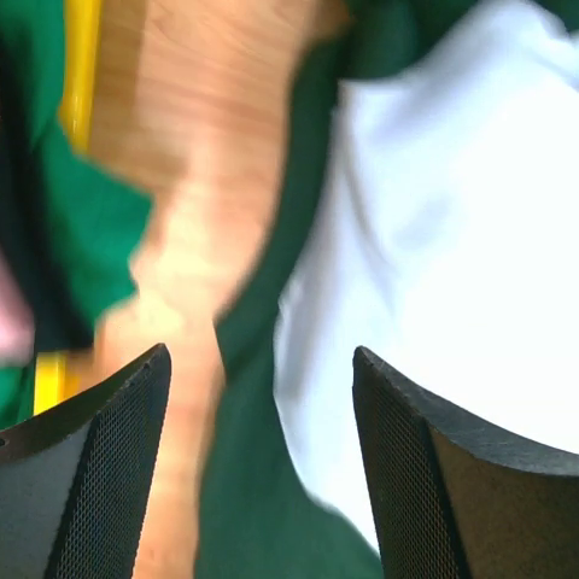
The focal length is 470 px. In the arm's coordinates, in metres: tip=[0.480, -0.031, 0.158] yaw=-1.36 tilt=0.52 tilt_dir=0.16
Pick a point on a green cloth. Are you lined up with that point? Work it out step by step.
Green cloth: pixel (262, 530)
Spot straight below the gripper: (256, 249)
Offset right in the picture ≈ 0.005 m
Offset up in the picture ≈ -0.212 m
Picture right, in the arm's axes = (cos(yaw), sin(yaw)) = (cos(-1.36), sin(-1.36)) = (0.209, -0.978)
Picture up, in the arm's axes = (-sin(yaw), cos(yaw)) = (0.978, 0.209)
Move = offset right · picture right + offset up · picture up = 0.005 · (0.209, -0.978) + (-0.212) · (0.978, 0.209) = (-0.206, -0.049) m
Goal = tip + move = (0.480, -0.031) + (-0.206, -0.049) = (0.274, -0.080) m
Distance to move = √((-0.206)² + (-0.049)²) = 0.212 m
Lined up (within 0.02 m)? 0.212 ≥ 0.02, so no
